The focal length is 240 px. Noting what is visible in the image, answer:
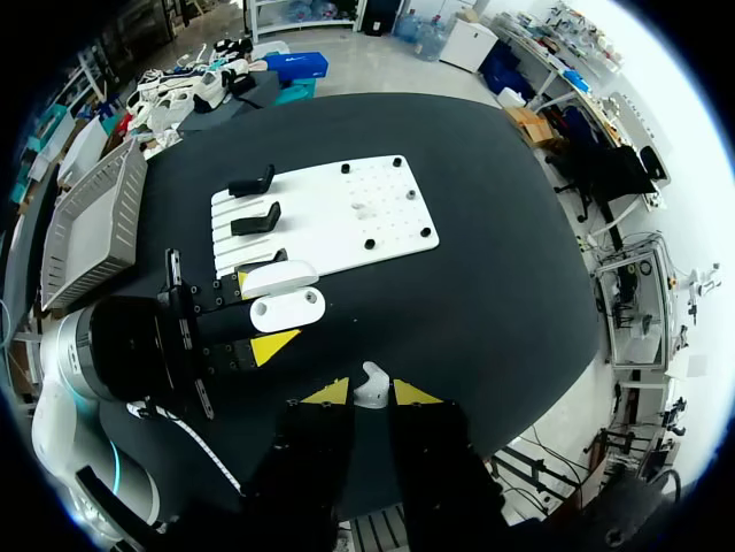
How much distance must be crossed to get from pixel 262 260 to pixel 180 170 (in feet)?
0.83

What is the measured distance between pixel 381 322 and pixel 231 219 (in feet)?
0.80

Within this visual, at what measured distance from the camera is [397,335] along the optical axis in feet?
0.98

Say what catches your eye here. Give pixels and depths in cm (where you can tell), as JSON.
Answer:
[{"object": "open case", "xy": [287, 308], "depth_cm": 14.7}, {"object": "white board", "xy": [379, 219], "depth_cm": 31.4}, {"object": "small white earbud", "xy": [370, 383]}]

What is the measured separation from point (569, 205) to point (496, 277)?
80.64 inches

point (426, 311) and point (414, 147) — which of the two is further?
point (414, 147)

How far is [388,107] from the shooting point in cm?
37.2

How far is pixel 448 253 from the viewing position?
333 mm

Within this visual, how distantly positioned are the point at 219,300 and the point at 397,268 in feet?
0.73

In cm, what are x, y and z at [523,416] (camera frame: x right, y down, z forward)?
(25.9, 22.1, 31.5)

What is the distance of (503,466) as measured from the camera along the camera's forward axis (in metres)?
0.87

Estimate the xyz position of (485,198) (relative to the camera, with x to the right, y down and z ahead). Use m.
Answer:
(0.196, -0.157, 0.367)

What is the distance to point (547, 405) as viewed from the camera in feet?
1.08

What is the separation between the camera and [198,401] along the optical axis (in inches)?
5.29

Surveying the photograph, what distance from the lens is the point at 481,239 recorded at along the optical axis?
1.145 feet

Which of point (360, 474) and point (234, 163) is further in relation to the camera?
point (234, 163)

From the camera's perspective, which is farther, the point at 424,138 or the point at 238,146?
the point at 424,138

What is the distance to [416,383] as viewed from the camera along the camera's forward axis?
0.29 meters
